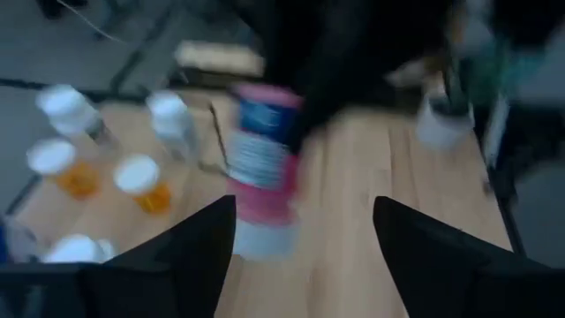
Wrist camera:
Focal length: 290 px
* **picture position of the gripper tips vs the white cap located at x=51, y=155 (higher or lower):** lower
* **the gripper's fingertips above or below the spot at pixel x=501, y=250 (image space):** above
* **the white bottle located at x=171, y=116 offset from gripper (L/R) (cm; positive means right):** -14.7
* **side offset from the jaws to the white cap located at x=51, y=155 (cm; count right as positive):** -27.4
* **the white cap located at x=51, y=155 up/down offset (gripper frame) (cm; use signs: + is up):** -4.6
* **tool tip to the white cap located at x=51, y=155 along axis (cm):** 20.6
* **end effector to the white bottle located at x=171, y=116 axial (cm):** 24.6
